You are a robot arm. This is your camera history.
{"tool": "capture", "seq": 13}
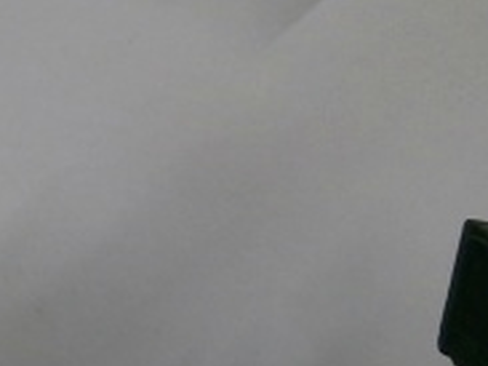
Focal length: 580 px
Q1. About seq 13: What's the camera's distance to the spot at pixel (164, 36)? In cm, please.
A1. 19.4 cm

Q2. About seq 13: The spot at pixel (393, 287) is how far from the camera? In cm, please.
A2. 15.4 cm

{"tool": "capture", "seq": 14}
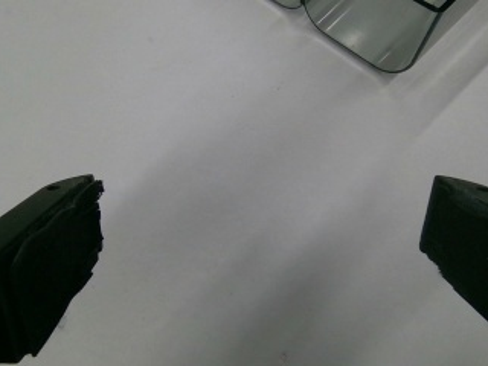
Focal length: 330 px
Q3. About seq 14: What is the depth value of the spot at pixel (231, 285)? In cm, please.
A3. 13.7 cm

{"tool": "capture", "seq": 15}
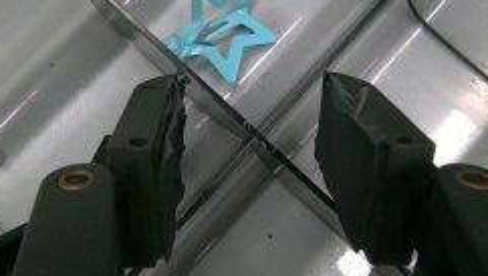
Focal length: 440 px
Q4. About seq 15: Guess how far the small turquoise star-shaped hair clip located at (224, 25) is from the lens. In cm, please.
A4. 11.5 cm

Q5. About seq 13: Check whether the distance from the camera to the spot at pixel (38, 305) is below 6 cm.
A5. no

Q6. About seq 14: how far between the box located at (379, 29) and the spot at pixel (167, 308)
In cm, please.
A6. 15.3 cm

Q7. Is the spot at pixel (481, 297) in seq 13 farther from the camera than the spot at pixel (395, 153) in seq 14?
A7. no

